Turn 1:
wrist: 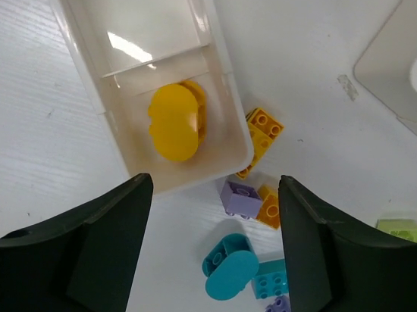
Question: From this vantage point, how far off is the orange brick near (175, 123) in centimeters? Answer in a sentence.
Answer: The orange brick near (175, 123) has a depth from the camera of 24.1 cm.

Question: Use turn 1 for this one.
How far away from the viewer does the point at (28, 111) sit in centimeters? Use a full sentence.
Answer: The distance between the camera and the point at (28, 111) comes out to 25.7 cm.

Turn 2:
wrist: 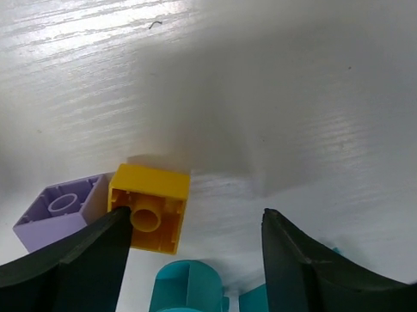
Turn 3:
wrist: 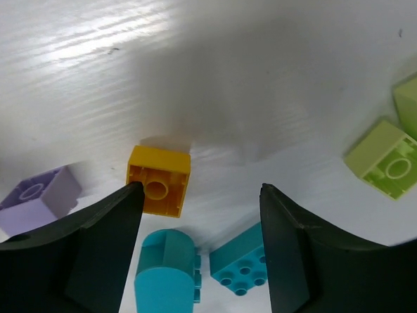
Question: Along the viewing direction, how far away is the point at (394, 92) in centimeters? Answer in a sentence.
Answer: From where the picture was taken, the point at (394, 92) is about 14.4 cm away.

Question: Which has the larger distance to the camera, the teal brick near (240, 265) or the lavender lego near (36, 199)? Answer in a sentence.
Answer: Between the teal brick near (240, 265) and the lavender lego near (36, 199), the more distant from the lens is the teal brick.

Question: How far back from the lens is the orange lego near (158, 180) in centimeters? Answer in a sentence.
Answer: In camera coordinates, the orange lego near (158, 180) has a depth of 14.4 cm.

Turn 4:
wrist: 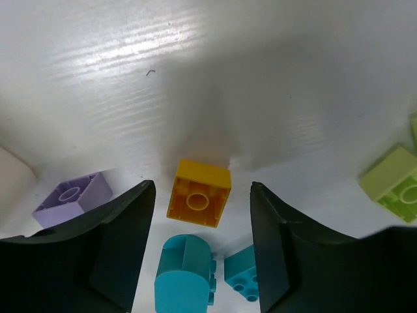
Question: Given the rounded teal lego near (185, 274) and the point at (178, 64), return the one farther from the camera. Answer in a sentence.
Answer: When the rounded teal lego near (185, 274) and the point at (178, 64) are compared by camera distance, the farther is the rounded teal lego near (185, 274).

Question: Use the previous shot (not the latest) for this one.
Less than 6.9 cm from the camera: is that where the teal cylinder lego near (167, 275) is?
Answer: no

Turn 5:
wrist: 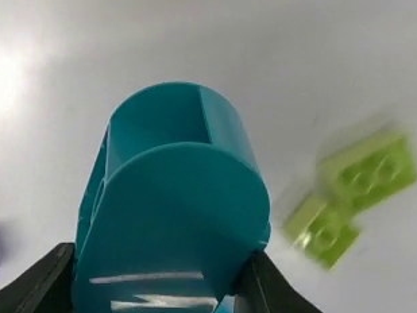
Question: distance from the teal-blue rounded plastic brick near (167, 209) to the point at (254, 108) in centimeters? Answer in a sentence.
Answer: Measured point to point, the teal-blue rounded plastic brick near (167, 209) and the point at (254, 108) are 18.9 cm apart.

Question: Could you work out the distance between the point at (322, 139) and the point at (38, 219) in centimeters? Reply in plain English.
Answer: Straight-line distance, the point at (322, 139) to the point at (38, 219): 16.8 cm.

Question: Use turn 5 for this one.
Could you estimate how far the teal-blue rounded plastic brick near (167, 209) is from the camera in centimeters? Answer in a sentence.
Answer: Along the camera's viewing axis, the teal-blue rounded plastic brick near (167, 209) is 12.0 cm out.

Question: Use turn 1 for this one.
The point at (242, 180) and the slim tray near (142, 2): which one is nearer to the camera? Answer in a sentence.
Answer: Between the point at (242, 180) and the slim tray near (142, 2), the one closer to the camera is the slim tray near (142, 2).

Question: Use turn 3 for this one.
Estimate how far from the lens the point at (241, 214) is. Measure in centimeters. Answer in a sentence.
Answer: The z-distance from the camera to the point at (241, 214) is 18.6 cm.

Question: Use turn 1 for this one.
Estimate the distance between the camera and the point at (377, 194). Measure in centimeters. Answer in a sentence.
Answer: The distance between the lens and the point at (377, 194) is 32.8 cm.

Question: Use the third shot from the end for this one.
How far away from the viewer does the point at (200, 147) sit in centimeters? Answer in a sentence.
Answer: Along the camera's viewing axis, the point at (200, 147) is 16.0 cm out.

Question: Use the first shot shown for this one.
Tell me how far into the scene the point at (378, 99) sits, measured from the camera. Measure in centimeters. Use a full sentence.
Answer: The distance between the camera and the point at (378, 99) comes out to 29.4 cm.

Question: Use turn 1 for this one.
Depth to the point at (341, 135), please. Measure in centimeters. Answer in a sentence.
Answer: The point at (341, 135) has a depth from the camera of 30.1 cm.

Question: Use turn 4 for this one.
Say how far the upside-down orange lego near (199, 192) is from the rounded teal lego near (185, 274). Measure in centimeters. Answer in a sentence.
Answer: Between the upside-down orange lego near (199, 192) and the rounded teal lego near (185, 274), the distance is 6.1 cm.

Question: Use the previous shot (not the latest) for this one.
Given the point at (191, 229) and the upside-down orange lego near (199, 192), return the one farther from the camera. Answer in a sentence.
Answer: Between the point at (191, 229) and the upside-down orange lego near (199, 192), the greater distance from the camera belongs to the point at (191, 229).

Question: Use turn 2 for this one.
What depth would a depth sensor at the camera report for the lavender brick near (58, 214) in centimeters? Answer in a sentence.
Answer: The distance between the lens and the lavender brick near (58, 214) is 13.6 cm.

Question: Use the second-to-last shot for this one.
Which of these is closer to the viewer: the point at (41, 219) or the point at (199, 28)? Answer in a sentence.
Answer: Between the point at (41, 219) and the point at (199, 28), the lens is nearest to the point at (199, 28).

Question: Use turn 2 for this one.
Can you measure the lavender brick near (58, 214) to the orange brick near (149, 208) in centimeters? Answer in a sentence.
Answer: From the lavender brick near (58, 214) to the orange brick near (149, 208) it is 3.7 cm.

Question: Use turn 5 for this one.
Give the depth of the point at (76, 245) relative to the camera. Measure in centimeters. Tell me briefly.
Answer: The depth of the point at (76, 245) is 13.1 cm.

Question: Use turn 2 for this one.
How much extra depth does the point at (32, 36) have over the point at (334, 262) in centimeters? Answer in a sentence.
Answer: From the viewpoint, the point at (32, 36) is farther than the point at (334, 262) by approximately 4.7 cm.

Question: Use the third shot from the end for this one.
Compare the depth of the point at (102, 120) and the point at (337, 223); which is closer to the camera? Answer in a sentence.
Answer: Between the point at (102, 120) and the point at (337, 223), the lens is nearest to the point at (102, 120).

